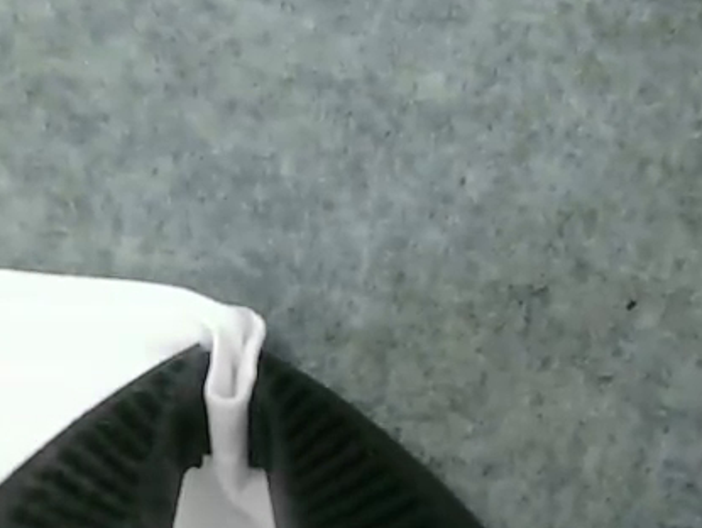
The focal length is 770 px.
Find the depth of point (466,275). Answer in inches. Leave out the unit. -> 5.2
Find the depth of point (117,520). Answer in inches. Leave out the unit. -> 3.4
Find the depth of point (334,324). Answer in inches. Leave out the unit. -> 5.0
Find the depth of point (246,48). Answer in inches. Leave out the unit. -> 4.9
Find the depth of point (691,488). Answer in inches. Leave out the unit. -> 5.4
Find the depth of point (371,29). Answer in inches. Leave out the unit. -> 5.1
